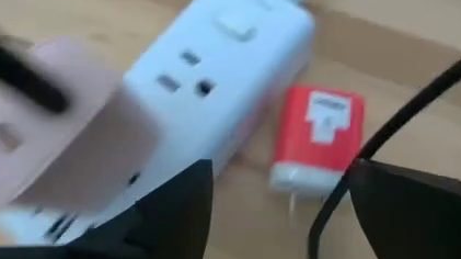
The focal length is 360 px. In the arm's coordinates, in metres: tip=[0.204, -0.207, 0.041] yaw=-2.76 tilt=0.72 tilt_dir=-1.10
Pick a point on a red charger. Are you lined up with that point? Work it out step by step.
Red charger: pixel (317, 136)
Spot straight below the gripper: (279, 191)
Error right in the picture ≈ 0.016 m
Error up in the picture ≈ 0.021 m
Picture right, in the arm's axes = (cos(yaw), sin(yaw)) = (cos(-2.76), sin(-2.76)) = (-0.928, -0.372)
Picture up, in the arm's axes = (-sin(yaw), cos(yaw)) = (0.372, -0.928)
Move = error right * picture right + error up * picture up = 0.016 * (-0.928, -0.372) + 0.021 * (0.372, -0.928) = (-0.007, -0.025) m
New position = tip + move = (0.204, -0.207) + (-0.007, -0.025) = (0.197, -0.232) m
Length of the move = sqrt((-0.007)^2 + (-0.025)^2) = 0.026 m
Lined up (within 0.02 m)? 0.026 >= 0.02, so no
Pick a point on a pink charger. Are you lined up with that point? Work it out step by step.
Pink charger: pixel (48, 132)
Spot straight below the gripper: (279, 191)
Error right in the picture ≈ -0.055 m
Error up in the picture ≈ 0.004 m
Picture right, in the arm's axes = (cos(yaw), sin(yaw)) = (cos(-2.76), sin(-2.76)) = (-0.928, -0.372)
Picture up, in the arm's axes = (-sin(yaw), cos(yaw)) = (0.372, -0.928)
Move = error right * picture right + error up * picture up = -0.055 * (-0.928, -0.372) + 0.004 * (0.372, -0.928) = (0.053, 0.017) m
New position = tip + move = (0.204, -0.207) + (0.053, 0.017) = (0.257, -0.190) m
Length of the move = sqrt(0.053^2 + 0.017^2) = 0.056 m
Lined up (within 0.02 m)? 0.056 >= 0.02, so no
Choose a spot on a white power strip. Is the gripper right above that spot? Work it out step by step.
White power strip: pixel (212, 55)
Spot straight below the gripper: (279, 191)
Error right in the picture ≈ -0.024 m
Error up in the picture ≈ 0.046 m
Picture right, in the arm's axes = (cos(yaw), sin(yaw)) = (cos(-2.76), sin(-2.76)) = (-0.928, -0.372)
Picture up, in the arm's axes = (-sin(yaw), cos(yaw)) = (0.372, -0.928)
Move = error right * picture right + error up * picture up = -0.024 * (-0.928, -0.372) + 0.046 * (0.372, -0.928) = (0.039, -0.034) m
New position = tip + move = (0.204, -0.207) + (0.039, -0.034) = (0.243, -0.241) m
Length of the move = sqrt(0.039^2 + (-0.034)^2) = 0.052 m
Lined up (within 0.02 m)? 0.052 >= 0.02, so no
